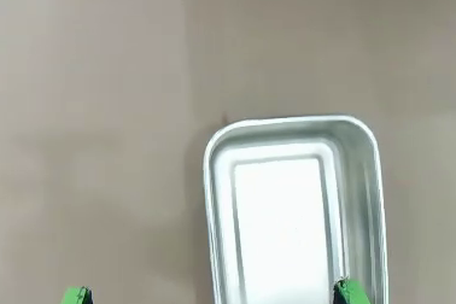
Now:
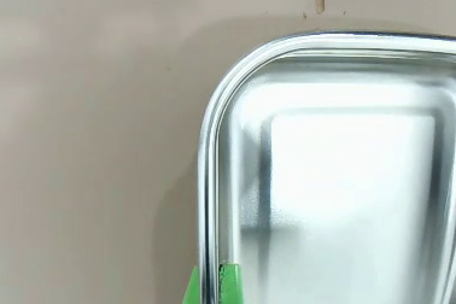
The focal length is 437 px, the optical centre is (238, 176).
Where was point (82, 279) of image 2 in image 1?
[134, 280]
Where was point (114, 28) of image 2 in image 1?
[132, 152]
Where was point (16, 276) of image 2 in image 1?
[97, 286]
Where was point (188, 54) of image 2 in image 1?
[168, 159]
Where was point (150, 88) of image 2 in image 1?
[153, 177]
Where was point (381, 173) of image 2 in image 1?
[272, 195]
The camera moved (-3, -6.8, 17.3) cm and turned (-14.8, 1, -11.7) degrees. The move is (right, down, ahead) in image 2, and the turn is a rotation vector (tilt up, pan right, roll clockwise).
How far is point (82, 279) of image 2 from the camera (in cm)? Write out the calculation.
Same point in image 1: (134, 280)
Lens distortion: too large to triangulate
Estimated depth ≈ 17.6 cm
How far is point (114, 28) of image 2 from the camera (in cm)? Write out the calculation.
Same point in image 1: (132, 152)
Lens distortion: too large to triangulate
Estimated depth ≈ 14.9 cm
